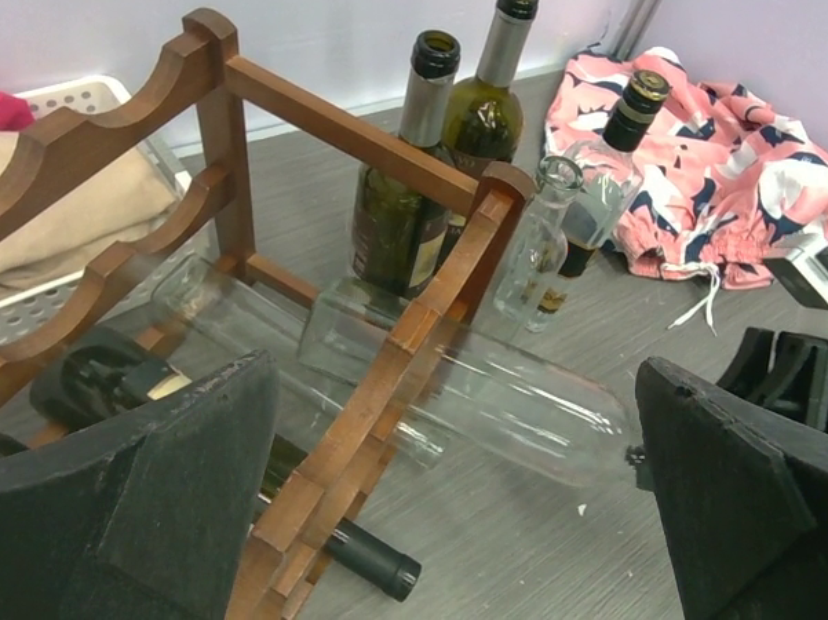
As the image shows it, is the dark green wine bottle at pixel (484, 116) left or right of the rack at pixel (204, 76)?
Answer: Right
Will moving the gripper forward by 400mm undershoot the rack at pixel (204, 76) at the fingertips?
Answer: Nope
